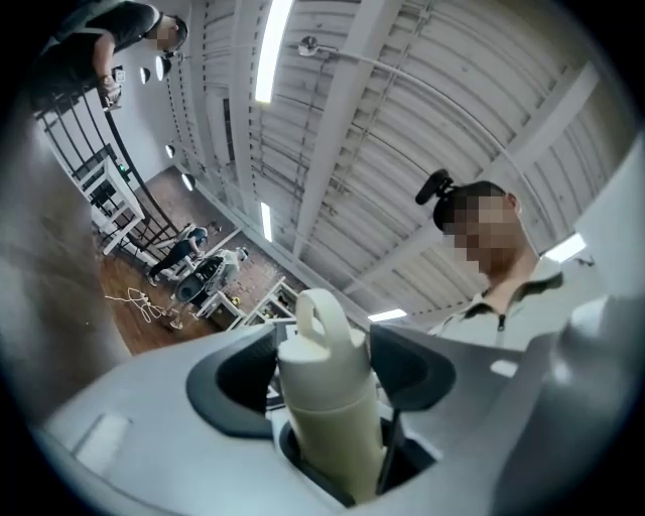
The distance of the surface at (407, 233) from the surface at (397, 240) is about 0.21 meters.
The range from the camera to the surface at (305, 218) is 2.42 meters.
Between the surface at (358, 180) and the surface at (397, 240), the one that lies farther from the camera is the surface at (397, 240).
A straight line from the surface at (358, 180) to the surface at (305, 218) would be 1.02 meters long.
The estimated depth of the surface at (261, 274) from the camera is 3.68 meters.
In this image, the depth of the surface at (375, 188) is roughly 1.75 meters.
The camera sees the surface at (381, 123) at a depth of 1.19 meters.
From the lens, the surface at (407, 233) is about 1.90 meters away.
